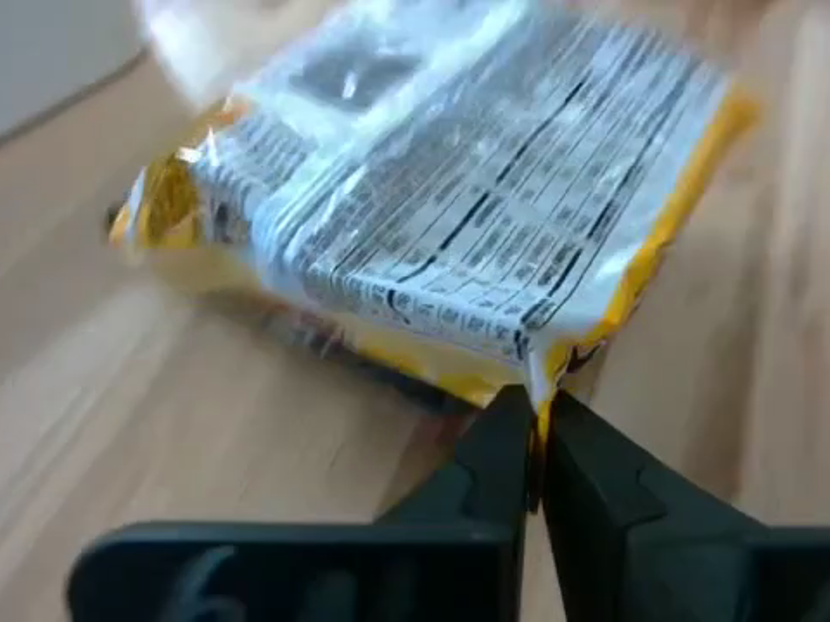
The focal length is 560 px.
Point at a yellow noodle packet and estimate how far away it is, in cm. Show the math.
Pixel: (450, 208)
Opposite edges: (239, 84), (659, 260)
Apparent span = √((659 − 239)² + (260 − 84)²) = 455 px
Actual span ≈ 9.4 cm
Distance = focal length × actual span / apparent span = 560 × 9.4 / 455 = 11.6 cm
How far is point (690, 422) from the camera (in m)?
0.159
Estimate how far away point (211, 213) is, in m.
0.107
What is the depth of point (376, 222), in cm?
10.3
